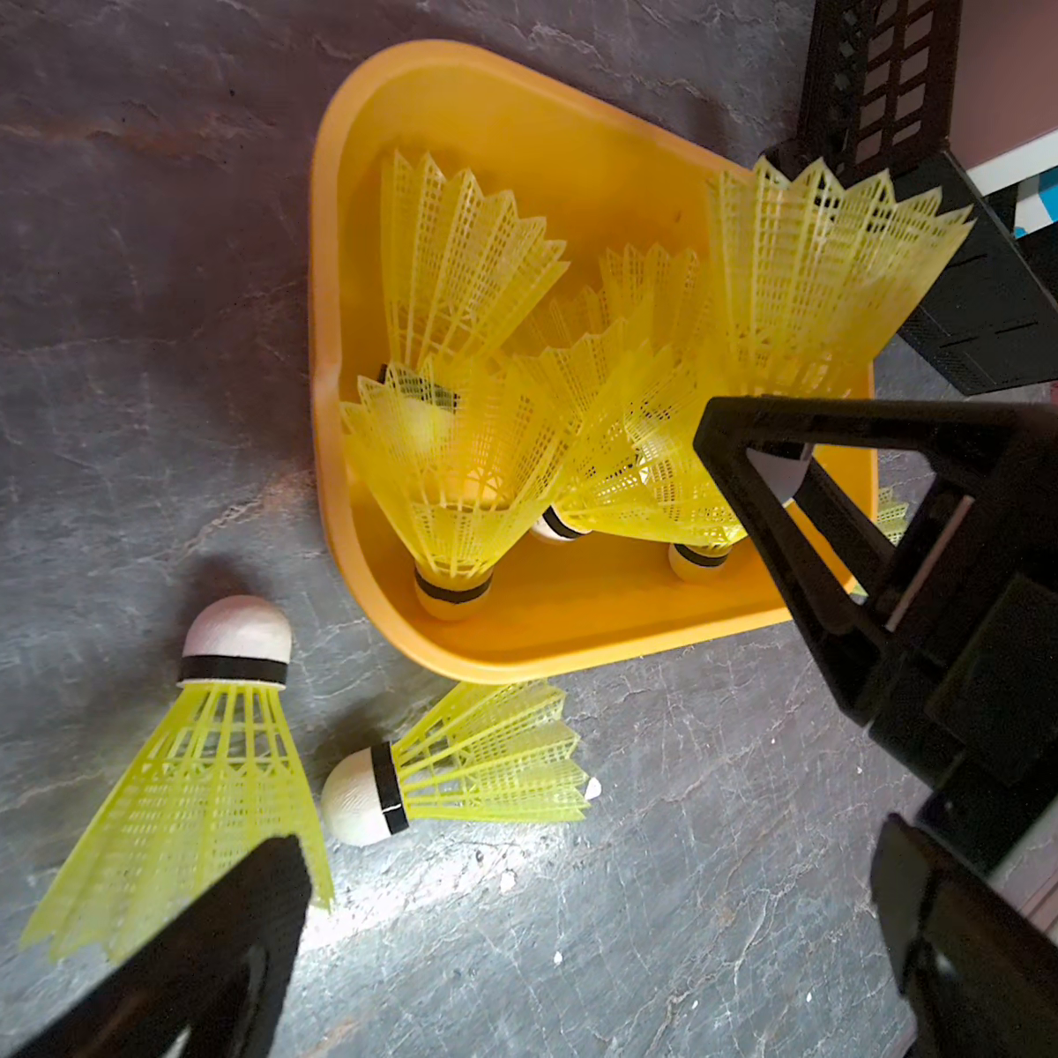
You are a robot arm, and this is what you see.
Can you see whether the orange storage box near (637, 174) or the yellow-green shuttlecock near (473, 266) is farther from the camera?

the orange storage box

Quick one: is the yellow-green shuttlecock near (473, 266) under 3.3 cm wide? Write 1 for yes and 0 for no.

0

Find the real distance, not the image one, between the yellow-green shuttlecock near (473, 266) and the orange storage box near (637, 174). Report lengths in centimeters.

about 7.8 cm

